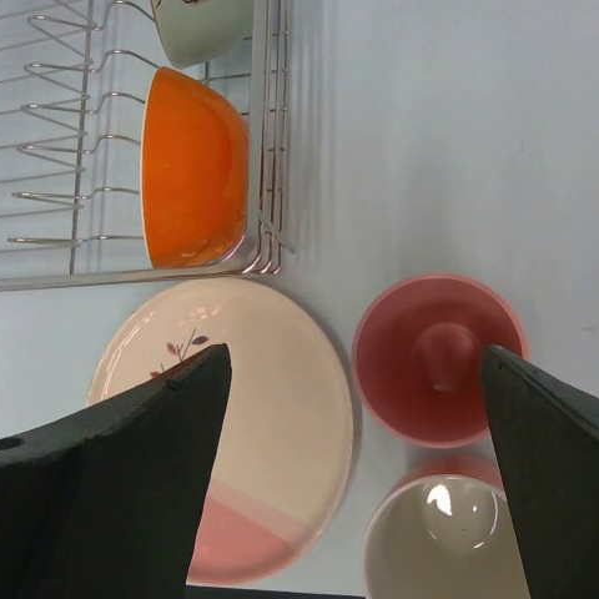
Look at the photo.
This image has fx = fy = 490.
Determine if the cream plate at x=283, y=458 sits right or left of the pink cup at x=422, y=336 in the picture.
left
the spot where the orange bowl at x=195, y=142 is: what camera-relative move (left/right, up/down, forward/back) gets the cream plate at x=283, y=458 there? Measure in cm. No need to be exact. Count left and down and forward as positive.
3, -18, -10
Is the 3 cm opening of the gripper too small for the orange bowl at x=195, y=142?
yes
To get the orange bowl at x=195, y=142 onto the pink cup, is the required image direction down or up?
down
